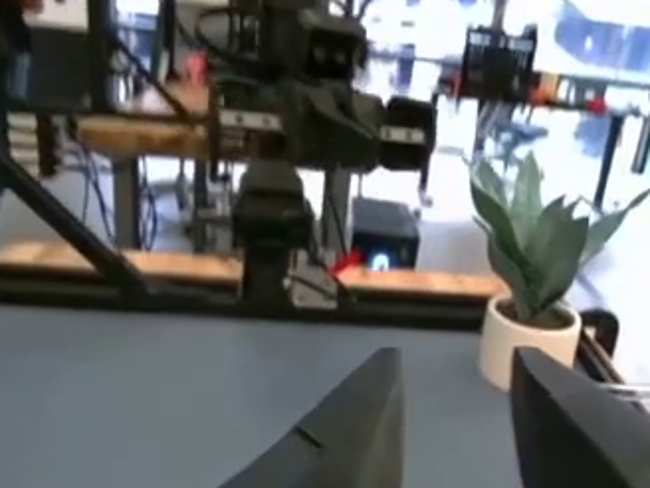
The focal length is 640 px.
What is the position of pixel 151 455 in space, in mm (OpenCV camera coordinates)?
(-131, 163, 508)

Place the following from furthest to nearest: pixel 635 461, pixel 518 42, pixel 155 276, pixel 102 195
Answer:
pixel 518 42 → pixel 102 195 → pixel 155 276 → pixel 635 461

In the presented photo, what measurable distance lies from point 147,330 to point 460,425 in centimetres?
33.1

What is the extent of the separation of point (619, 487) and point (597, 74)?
4.258 meters

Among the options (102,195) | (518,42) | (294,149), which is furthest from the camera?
(518,42)

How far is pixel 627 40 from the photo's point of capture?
3771 mm

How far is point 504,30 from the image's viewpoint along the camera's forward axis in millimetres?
3706

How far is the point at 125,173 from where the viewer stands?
2.037 m

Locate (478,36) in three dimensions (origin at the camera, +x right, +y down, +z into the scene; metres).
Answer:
(0.888, -1.190, 3.669)

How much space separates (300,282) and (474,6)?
3493mm

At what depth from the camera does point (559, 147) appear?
12.309 feet

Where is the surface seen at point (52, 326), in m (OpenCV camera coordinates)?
(-0.265, 0.082, 0.671)

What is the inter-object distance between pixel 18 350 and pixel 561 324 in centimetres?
52.8

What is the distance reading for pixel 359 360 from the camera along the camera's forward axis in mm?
662

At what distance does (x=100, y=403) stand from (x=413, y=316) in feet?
1.162

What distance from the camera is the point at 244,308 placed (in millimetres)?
746

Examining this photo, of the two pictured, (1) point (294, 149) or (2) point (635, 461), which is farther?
(1) point (294, 149)

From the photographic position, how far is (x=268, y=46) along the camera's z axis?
508 mm

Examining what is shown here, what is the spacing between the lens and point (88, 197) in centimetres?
209.0

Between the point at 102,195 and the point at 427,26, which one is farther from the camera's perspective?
the point at 427,26

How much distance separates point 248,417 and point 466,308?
33.9 centimetres

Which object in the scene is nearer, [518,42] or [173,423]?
[173,423]

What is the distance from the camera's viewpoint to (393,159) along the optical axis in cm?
52.1
